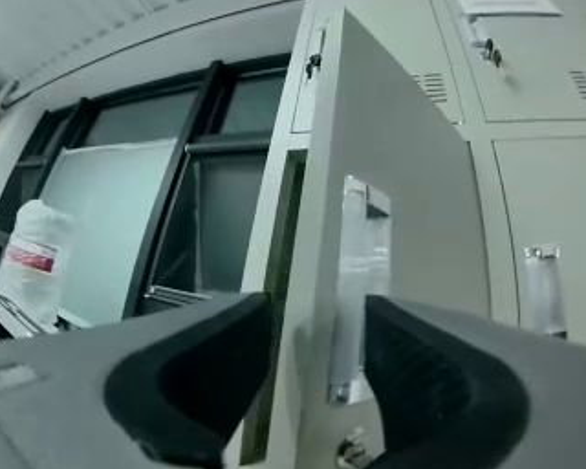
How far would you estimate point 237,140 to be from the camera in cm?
136.2

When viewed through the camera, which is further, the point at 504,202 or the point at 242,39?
the point at 242,39

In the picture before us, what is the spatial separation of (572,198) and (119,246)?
6.110ft

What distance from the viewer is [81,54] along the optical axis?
1.919m

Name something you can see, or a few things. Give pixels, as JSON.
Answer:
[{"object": "chrome handle", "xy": [356, 253]}]

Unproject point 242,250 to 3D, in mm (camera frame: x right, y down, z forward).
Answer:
(-247, 80, 1391)

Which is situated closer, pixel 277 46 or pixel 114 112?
pixel 277 46

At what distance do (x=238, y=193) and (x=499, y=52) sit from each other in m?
1.292

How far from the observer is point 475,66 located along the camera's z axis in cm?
32.9

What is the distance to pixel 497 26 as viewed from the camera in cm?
32.9

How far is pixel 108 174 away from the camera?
1779 mm

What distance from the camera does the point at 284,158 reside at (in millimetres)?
399

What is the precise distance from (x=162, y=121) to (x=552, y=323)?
7.381 feet

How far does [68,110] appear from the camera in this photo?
7.964ft

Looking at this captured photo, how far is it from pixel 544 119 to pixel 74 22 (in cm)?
317.4

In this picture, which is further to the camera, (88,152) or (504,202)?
(88,152)

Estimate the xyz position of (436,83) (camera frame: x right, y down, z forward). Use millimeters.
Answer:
(223, -223, 346)

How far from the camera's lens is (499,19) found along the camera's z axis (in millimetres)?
330
